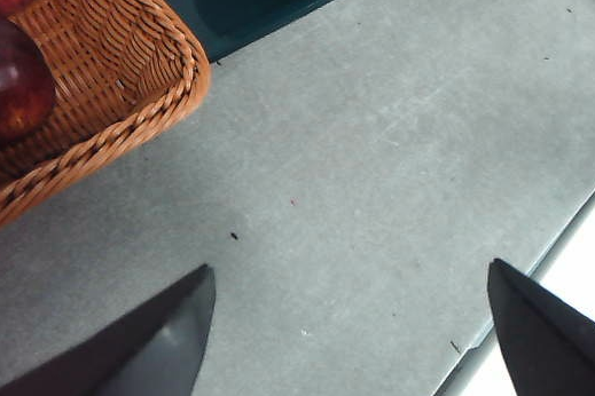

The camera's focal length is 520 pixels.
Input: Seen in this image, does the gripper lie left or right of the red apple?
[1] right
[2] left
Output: [1] right
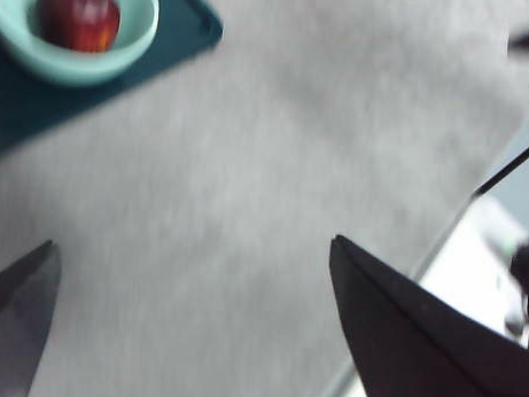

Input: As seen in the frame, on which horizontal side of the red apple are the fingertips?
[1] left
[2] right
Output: [2] right
